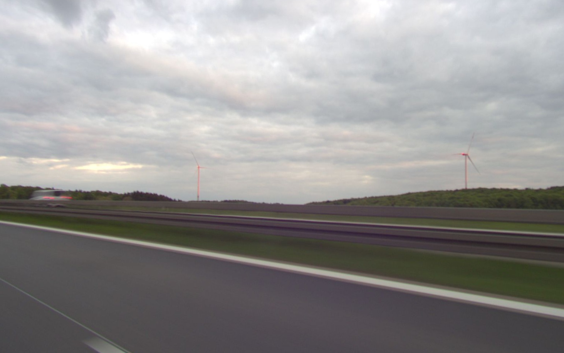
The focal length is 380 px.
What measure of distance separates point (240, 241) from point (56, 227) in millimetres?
10936

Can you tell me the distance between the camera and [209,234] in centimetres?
1191

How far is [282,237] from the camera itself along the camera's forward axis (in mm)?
10084

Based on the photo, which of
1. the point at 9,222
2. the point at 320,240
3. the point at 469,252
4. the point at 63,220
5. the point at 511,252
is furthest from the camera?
the point at 9,222

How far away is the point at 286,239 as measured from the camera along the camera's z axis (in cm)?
988

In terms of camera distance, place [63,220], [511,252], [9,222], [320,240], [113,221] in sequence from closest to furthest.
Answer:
[511,252]
[320,240]
[113,221]
[63,220]
[9,222]

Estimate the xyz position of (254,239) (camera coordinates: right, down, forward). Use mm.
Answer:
(-736, 1674, 10542)

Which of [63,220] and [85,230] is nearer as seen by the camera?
[85,230]

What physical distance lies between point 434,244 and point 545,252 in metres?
1.62

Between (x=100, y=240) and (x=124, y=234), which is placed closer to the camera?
(x=100, y=240)

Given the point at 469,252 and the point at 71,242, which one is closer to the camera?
the point at 469,252

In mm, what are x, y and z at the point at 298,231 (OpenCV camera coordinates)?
(373, 1180, 8489)

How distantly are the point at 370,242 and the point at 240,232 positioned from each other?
3745mm

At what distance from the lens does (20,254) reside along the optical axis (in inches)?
385

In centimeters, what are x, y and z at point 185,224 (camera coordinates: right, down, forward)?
(-282, 138, 1146)

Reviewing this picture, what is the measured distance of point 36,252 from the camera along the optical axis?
10138 millimetres

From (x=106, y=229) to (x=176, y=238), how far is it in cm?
451

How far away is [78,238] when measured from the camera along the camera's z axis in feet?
43.0

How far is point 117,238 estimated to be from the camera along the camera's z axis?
12.9 m

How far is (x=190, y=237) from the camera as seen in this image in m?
11.8

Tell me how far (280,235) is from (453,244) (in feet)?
12.7

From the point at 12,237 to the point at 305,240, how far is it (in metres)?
11.4

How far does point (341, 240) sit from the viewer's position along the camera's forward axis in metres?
7.64
